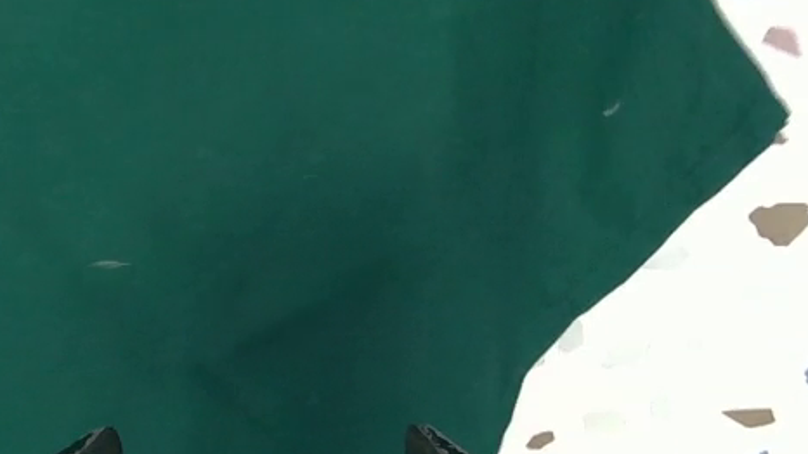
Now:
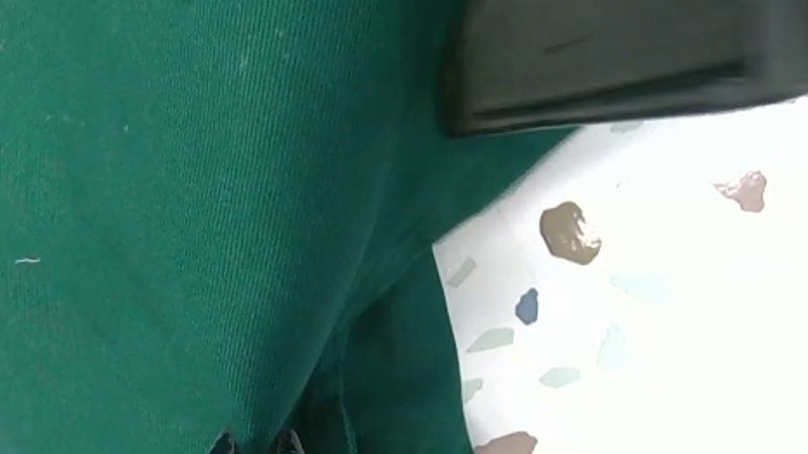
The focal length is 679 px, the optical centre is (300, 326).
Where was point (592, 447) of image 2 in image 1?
[551, 425]
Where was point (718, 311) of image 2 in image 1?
[650, 301]
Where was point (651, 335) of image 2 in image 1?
[601, 322]
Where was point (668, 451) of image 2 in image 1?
[611, 424]
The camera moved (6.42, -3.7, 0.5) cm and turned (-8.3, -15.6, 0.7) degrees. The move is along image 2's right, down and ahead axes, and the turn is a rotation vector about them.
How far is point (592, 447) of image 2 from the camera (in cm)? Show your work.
Same point in image 1: (551, 425)
Lens distortion: small
Corrected for the turn = (551, 425) rotated by (8.3, 15.6, -0.7) degrees = (788, 328)
Shift in x = 788 - 592 = 196 px
Pixels from centre = 788 - 300 = 488 px
Depth = (focal length * move right - pixels from centre * move ahead) / shift = (679 * 6.42 - 488 * 0.5) / 196 = (4359.18 - 244) / 196 = 4115.18 / 196 = 21.0 cm
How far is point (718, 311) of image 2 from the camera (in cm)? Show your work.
Same point in image 1: (650, 301)
Lens distortion: small
Corrected for the turn = (650, 301) rotated by (8.3, 15.6, -0.7) degrees = (940, 178)
Shift in x = 940 - 718 = 222 px
Pixels from centre = 940 - 300 = 640 px
Depth = (focal length * move right - pixels from centre * move ahead) / shift = (679 * 6.42 - 640 * 0.5) / 222 = (4359.18 - 320) / 222 = 4039.18 / 222 = 18.2 cm
